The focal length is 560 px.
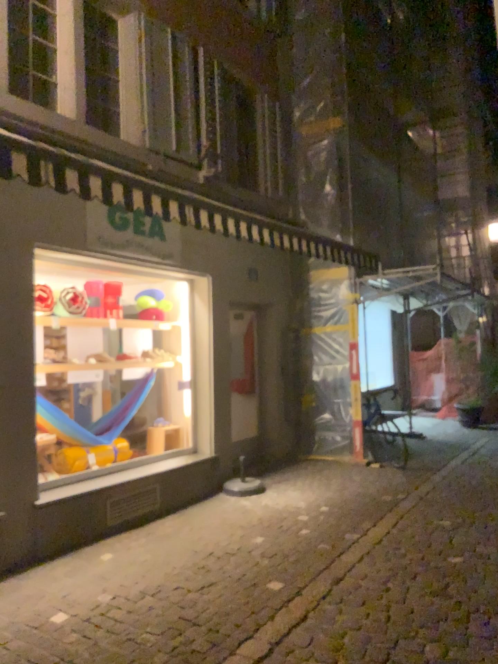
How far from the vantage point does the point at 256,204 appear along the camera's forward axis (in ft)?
15.6

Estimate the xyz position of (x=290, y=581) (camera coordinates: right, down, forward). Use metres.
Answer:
(0.29, 1.74, 3.80)

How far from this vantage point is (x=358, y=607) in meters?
3.42

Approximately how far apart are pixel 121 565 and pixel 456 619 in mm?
2293

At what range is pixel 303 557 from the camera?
13.7ft

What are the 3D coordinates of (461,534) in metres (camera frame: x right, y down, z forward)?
(1.72, 1.69, 4.49)

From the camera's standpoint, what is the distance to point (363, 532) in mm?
4668

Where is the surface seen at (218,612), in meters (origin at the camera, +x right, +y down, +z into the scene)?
(-0.18, 1.74, 3.38)

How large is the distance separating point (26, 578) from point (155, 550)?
957 millimetres

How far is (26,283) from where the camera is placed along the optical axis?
4.30 m

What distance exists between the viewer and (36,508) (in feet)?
13.9

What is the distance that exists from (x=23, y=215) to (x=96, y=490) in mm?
2323

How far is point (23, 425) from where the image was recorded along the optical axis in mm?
4230

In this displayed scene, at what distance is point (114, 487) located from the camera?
4844mm

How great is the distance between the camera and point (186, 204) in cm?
401

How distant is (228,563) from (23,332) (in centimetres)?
232
